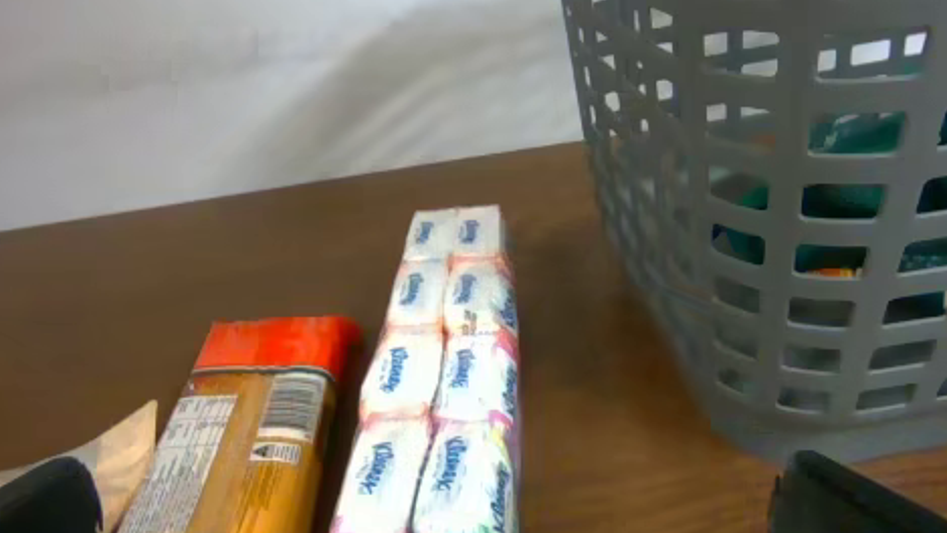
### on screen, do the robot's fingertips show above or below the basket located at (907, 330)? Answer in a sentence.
In the image, the robot's fingertips are below the basket located at (907, 330).

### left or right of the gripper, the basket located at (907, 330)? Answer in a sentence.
Relative to my fingers, the basket located at (907, 330) is on my right.

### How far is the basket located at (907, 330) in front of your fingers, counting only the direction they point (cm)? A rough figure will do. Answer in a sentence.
Moving straight along its axis, the tool tip reaches the level of the basket located at (907, 330) after 12 cm.

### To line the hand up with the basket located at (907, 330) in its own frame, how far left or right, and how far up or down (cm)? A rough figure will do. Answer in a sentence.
In the gripper's own frame, pointing the fingers straight at the basket located at (907, 330) calls for a shift of 16 cm to the right and 5 cm down.

